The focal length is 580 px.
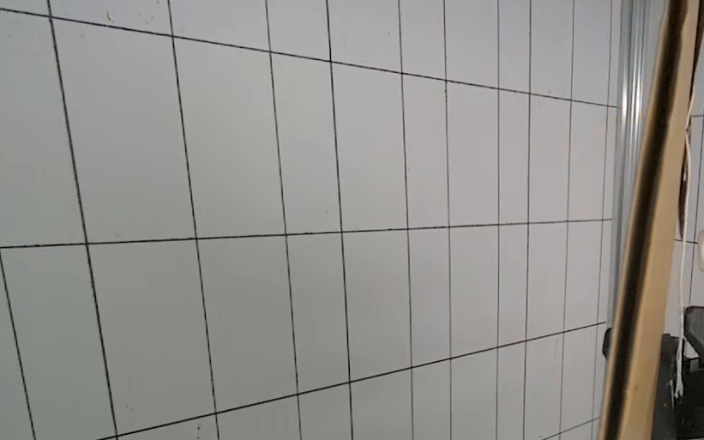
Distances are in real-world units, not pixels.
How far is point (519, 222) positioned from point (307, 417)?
35.3cm

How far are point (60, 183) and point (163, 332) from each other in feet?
0.438

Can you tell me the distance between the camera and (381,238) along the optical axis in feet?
2.247

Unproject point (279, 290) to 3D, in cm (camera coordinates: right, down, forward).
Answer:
(-6.5, 6.9, 64.2)

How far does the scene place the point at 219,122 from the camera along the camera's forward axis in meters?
0.613

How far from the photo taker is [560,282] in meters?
0.808

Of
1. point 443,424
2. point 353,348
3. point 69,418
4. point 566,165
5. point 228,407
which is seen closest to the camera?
point 69,418

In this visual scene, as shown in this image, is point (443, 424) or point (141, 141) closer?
point (141, 141)

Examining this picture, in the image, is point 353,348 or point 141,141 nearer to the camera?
point 141,141

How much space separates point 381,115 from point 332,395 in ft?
0.962

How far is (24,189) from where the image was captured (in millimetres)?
559

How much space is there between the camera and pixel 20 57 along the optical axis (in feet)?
1.823

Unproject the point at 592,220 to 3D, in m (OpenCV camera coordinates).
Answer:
(0.354, -0.008, 0.828)

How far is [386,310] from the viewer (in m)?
0.692

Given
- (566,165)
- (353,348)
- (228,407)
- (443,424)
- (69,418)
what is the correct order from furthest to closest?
(566,165)
(443,424)
(353,348)
(228,407)
(69,418)

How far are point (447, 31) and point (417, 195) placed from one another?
7.00 inches

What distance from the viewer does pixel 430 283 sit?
0.717m

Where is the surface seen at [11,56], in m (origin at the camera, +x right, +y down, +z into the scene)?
(-0.225, -0.101, 0.554)

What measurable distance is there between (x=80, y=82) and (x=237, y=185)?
0.128 metres

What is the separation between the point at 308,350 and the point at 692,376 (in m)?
0.427

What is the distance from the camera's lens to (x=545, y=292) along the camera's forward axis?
0.800 m

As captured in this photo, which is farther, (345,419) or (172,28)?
(345,419)

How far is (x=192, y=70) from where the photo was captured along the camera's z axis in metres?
0.603
